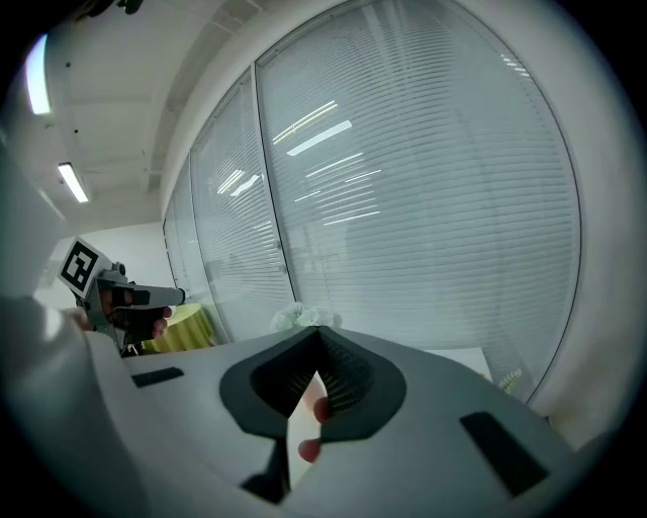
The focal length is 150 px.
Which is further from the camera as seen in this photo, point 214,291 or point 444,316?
point 214,291

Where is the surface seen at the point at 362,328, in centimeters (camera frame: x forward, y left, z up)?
(52.1, -14.9, -27.1)

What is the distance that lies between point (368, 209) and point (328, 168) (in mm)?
202

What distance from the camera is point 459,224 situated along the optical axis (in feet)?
1.037

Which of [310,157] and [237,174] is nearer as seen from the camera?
[310,157]

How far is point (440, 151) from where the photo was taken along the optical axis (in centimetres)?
30.1

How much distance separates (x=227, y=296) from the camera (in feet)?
3.454

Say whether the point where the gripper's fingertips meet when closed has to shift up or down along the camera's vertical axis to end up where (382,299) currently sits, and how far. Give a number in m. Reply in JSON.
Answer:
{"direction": "down", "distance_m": 0.093}

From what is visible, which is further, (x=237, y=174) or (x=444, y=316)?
(x=237, y=174)

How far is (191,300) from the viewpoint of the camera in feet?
6.046

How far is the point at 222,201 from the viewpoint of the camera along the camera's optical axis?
0.843 metres

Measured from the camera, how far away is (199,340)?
1224 millimetres

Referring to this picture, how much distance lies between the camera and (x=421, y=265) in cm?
38.8

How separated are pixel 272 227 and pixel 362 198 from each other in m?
0.395

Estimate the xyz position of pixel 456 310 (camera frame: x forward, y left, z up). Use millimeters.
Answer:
(346, -392, -161)

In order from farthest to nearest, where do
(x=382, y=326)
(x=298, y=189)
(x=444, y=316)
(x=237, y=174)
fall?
(x=237, y=174)
(x=298, y=189)
(x=382, y=326)
(x=444, y=316)

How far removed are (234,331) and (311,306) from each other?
1.016 meters

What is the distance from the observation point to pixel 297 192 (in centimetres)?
56.0

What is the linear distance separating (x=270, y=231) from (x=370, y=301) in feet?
1.659

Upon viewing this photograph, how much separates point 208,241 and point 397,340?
136.8cm

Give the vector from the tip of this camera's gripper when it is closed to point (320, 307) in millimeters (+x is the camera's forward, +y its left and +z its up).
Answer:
(498, -4, -161)

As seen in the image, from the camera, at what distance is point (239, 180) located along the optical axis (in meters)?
0.724

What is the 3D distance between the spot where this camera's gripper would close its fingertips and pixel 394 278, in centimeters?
40.0

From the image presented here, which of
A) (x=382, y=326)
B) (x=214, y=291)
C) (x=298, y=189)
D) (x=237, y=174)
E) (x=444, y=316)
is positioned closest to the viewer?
(x=444, y=316)

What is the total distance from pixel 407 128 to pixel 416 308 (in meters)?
0.530

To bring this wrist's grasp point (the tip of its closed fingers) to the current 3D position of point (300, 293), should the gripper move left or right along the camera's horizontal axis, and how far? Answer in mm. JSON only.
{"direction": "left", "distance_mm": 84}

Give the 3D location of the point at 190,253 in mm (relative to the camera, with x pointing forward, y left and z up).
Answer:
(1402, 1465, 14)
